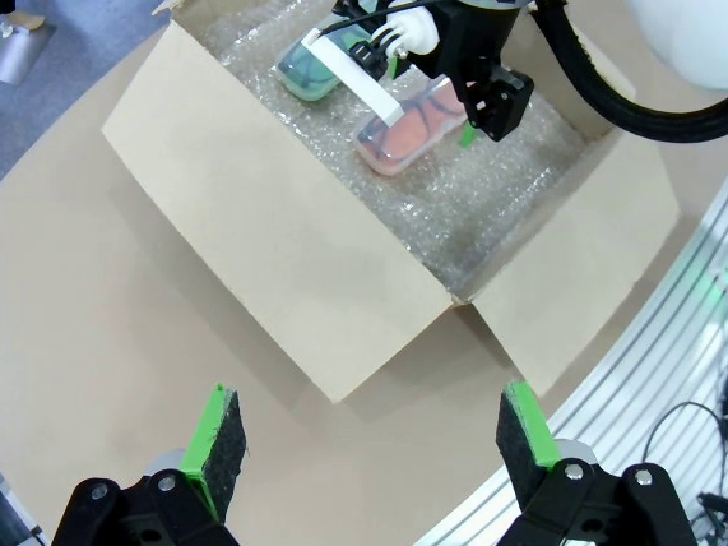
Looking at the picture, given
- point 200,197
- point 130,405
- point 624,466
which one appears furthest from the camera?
point 624,466

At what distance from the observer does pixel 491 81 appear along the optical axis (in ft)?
0.992

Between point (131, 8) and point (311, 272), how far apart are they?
5.632 feet

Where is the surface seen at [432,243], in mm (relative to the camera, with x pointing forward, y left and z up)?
(415, -62, 27)

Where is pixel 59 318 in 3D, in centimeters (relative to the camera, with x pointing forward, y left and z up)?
(40.2, 31.3, -4.7)

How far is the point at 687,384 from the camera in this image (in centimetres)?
57.4

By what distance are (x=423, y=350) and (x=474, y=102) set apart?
22.1 centimetres

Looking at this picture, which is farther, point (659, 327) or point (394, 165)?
point (659, 327)

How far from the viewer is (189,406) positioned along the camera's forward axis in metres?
0.400

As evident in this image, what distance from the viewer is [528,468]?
101 millimetres

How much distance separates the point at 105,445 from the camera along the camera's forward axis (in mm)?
388

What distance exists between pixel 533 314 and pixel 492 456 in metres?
0.160

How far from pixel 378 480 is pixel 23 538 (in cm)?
156.5

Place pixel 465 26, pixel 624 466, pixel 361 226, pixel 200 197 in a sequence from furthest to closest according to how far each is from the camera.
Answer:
pixel 624 466
pixel 200 197
pixel 361 226
pixel 465 26

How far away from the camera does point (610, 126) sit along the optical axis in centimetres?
40.0

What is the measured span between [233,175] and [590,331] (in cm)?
32.4

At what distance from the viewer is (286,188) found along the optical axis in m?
0.341

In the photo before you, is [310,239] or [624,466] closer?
[310,239]

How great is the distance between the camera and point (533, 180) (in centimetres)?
43.3

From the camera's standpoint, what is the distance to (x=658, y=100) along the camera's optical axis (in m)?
0.469

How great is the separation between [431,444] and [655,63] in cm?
54.3

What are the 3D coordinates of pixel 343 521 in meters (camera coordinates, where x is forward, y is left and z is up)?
(0.392, 0.018, -0.233)

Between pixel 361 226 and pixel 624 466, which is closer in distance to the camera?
pixel 361 226
